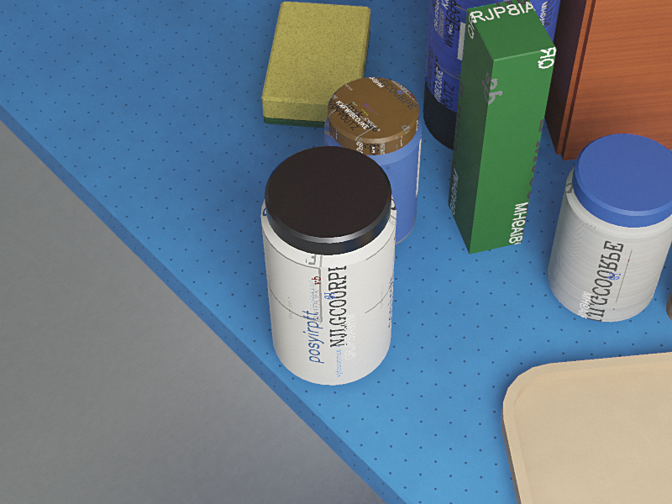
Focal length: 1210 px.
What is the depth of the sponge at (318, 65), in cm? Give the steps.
True size ≈ 7.4 cm
Opposite edges: (269, 59), (365, 71)
Size in pixels = √((365 − 269)² + (71 − 59)²) = 97 px
Depth = focal length × true size ÷ size in pixels = 1210 × 7.4 ÷ 97 = 92.3 cm
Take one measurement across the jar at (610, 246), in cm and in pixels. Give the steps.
True size ≈ 12.6 cm
Opposite edges: (595, 320), (635, 135)
Size in pixels = √((635 − 595)² + (320 − 135)²) = 189 px
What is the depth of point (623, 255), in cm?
73.7
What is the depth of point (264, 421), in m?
1.805
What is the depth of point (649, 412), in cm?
75.5
